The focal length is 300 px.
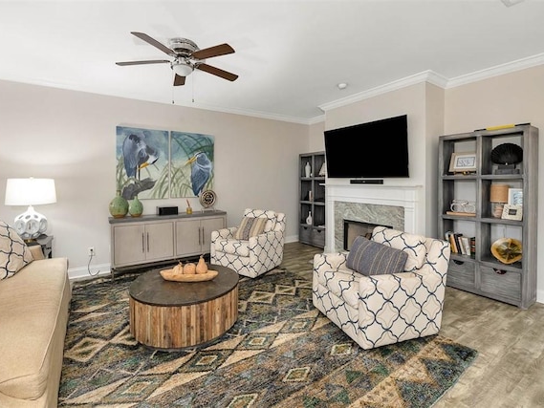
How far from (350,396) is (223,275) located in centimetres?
138

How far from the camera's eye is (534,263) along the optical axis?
3235 mm

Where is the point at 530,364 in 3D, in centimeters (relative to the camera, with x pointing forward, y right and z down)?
(216, 178, 111)

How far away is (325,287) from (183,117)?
347 centimetres

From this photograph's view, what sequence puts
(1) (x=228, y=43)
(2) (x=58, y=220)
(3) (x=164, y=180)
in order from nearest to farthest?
(1) (x=228, y=43), (2) (x=58, y=220), (3) (x=164, y=180)

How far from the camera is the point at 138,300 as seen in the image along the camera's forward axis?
7.21ft

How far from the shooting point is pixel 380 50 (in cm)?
301

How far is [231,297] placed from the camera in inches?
96.9

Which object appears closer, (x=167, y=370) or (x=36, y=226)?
(x=167, y=370)

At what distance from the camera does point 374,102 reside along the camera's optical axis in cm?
427

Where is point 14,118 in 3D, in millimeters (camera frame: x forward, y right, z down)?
(3491, -3076, -1029)

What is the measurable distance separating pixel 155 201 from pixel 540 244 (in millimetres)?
4762

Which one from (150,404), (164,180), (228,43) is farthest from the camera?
(164,180)

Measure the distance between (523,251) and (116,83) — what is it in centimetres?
495

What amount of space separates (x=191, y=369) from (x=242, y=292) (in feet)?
4.47

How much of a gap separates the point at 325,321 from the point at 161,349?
139 centimetres

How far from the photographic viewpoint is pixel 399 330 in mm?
2319

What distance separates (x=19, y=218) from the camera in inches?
127

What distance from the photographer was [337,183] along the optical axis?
16.0 feet

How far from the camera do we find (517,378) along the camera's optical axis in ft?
6.57

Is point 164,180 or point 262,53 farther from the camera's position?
point 164,180

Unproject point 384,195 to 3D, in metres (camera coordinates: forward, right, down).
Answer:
(4.18, 1.54, -0.12)

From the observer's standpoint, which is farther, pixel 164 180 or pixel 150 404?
pixel 164 180
